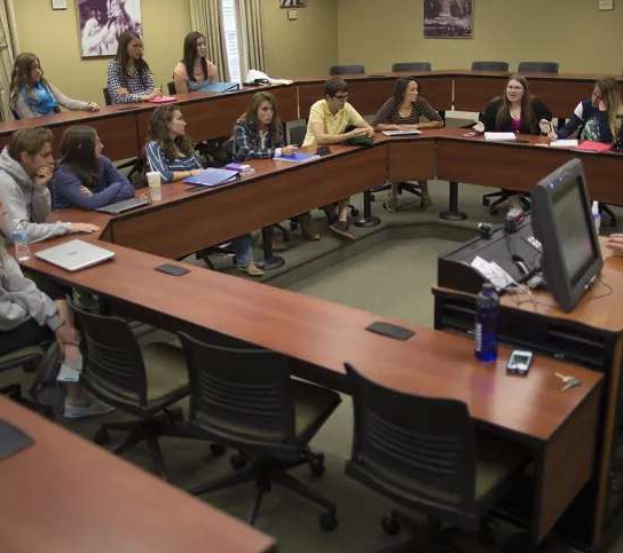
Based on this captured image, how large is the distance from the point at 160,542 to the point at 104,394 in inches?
64.9

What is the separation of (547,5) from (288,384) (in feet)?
29.0

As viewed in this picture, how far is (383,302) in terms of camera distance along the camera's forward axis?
4956 millimetres

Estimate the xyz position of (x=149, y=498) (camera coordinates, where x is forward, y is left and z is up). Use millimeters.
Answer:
(1512, 323, -444)

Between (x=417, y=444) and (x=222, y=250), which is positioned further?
(x=222, y=250)

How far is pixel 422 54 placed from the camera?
1116 centimetres

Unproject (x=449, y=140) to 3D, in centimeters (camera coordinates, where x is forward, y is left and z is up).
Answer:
(599, -110, 109)

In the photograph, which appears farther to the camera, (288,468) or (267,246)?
(267,246)

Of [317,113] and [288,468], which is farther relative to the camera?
[317,113]

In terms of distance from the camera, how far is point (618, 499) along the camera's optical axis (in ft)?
9.22

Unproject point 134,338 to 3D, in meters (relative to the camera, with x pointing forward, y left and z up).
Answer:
(2.73, 0.64, -0.22)

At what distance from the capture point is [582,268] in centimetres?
262

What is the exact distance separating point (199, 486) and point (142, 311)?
780mm

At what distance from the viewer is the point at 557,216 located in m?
2.44

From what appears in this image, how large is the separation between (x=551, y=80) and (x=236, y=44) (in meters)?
4.78

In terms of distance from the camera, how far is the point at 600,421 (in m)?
2.43

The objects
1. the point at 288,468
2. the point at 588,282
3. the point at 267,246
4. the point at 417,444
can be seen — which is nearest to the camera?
the point at 417,444

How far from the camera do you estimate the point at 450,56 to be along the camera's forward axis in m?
10.9

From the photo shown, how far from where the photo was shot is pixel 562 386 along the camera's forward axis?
7.50 ft

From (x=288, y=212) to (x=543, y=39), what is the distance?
6.23m

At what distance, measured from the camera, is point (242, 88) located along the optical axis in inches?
293

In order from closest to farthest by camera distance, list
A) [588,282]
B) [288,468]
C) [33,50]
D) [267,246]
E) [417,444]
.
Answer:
[417,444]
[588,282]
[288,468]
[267,246]
[33,50]

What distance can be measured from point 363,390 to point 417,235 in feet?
13.7
